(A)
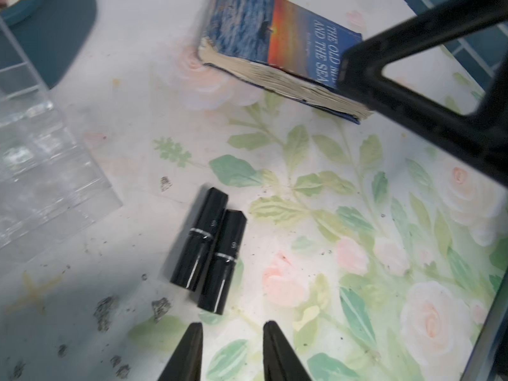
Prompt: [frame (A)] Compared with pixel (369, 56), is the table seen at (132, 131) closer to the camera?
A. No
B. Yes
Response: A. No

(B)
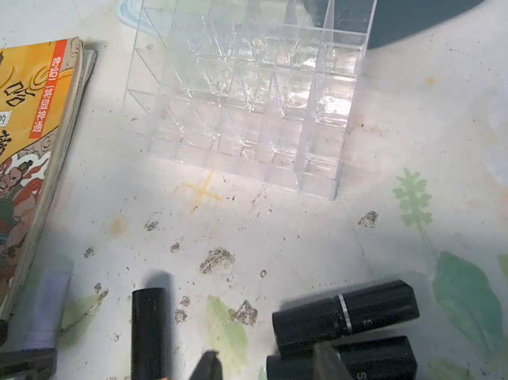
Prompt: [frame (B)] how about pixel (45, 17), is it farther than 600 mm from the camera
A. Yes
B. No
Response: B. No

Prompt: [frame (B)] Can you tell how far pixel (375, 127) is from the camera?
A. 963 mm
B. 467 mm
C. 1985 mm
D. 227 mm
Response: D. 227 mm

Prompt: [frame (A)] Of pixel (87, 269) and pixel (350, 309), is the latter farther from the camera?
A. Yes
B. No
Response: A. Yes

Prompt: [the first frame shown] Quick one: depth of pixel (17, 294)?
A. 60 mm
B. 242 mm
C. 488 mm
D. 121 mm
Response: D. 121 mm

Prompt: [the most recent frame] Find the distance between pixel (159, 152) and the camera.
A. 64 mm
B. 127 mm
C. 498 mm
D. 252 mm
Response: D. 252 mm

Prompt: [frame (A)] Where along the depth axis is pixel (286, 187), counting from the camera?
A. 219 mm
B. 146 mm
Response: A. 219 mm

